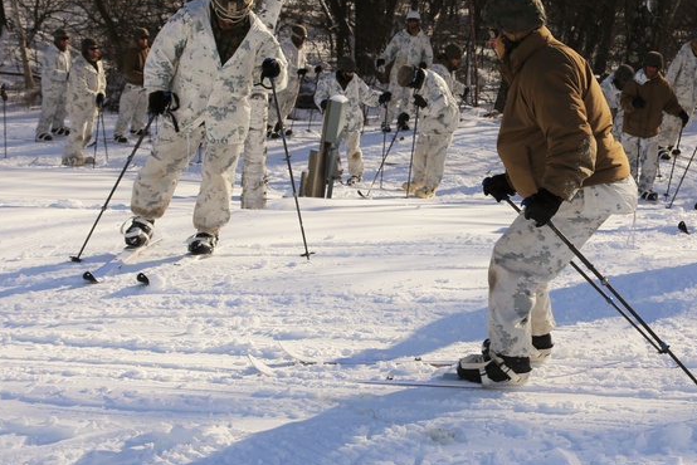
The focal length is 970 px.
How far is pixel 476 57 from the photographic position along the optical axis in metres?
22.4

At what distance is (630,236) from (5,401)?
5.17m

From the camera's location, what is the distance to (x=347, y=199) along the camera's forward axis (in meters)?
10.8

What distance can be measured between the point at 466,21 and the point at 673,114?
1577 cm

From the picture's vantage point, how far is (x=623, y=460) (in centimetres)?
348

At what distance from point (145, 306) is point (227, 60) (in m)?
1.66

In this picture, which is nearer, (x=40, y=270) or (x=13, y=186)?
(x=40, y=270)

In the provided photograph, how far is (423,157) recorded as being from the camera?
41.6 ft

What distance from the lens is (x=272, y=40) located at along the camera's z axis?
6.23 meters

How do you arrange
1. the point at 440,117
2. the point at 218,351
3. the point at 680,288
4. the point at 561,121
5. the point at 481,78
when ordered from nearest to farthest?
the point at 561,121
the point at 218,351
the point at 680,288
the point at 440,117
the point at 481,78

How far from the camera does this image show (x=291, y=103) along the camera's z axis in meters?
16.0

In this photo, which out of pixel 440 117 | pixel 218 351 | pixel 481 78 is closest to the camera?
pixel 218 351

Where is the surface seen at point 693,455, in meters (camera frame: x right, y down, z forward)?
(1.27, 0.82, 3.52)

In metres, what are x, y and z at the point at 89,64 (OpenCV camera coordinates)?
(-4.18, -2.73, 16.03)

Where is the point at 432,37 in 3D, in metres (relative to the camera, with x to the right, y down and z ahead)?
(2.11, -4.93, 24.21)

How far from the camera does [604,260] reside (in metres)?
6.54

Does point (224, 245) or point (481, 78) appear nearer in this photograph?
point (224, 245)

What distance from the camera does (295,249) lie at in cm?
672

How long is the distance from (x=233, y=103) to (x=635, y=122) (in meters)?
7.08

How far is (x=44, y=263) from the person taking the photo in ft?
20.5

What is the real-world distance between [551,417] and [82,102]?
1271 centimetres

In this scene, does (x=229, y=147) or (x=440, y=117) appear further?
(x=440, y=117)

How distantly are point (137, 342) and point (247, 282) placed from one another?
1152mm
